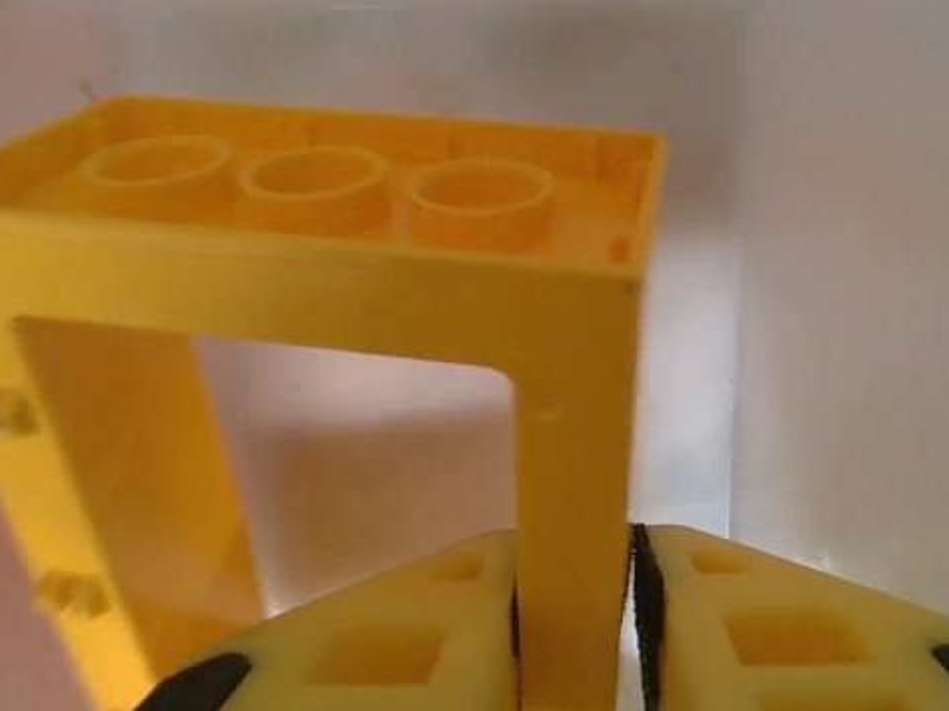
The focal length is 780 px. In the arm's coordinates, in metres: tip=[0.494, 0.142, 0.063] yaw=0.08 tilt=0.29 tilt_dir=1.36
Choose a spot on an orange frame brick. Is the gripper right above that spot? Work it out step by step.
Orange frame brick: at (335, 289)
Spot straight below the gripper: (588, 563)
Offset right in the picture ~ -0.022 m
Offset up in the picture ~ 0.039 m
Picture right, in the arm's axes = (cos(yaw), sin(yaw)) = (cos(0.08), sin(0.08)) = (0.997, 0.080)
Picture up, in the arm's axes = (-sin(yaw), cos(yaw)) = (-0.080, 0.997)
Move = offset right * picture right + offset up * picture up = -0.022 * (0.997, 0.080) + 0.039 * (-0.080, 0.997) = (-0.025, 0.037) m
New position = tip + move = (0.494, 0.142) + (-0.025, 0.037) = (0.469, 0.179) m
Length of the move = sqrt((-0.025)**2 + 0.037**2) = 0.045 m
Lined up (within 0.02 m)? 0.045 >= 0.02, so no
